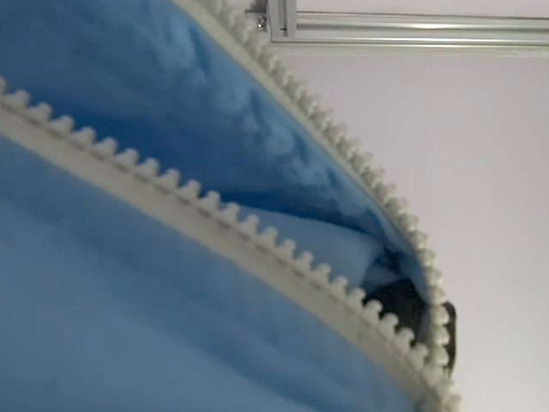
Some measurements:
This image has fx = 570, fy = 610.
If you measured straight from the spot at (409, 230) to the spot at (453, 219) with a ruler, what would you get? A rough figure will do.
About 642mm.
Which one is closer to the lens, the spot at (548, 271) or the spot at (349, 409), in this image?
The spot at (349, 409) sits closer.
How far does the spot at (453, 219) lie from the point of view of this shot? A rough figure will do.
About 699mm.
What is the distance between the camera and the spot at (409, 230)? A rough figure will do.
It's 91mm away.
How far is the spot at (369, 66) from where the picture was taken? A rough figure will do.
The spot at (369, 66) sits about 716mm away.
Is the spot at (427, 180) more distant from the camera than 1000mm? Answer yes or no.
No
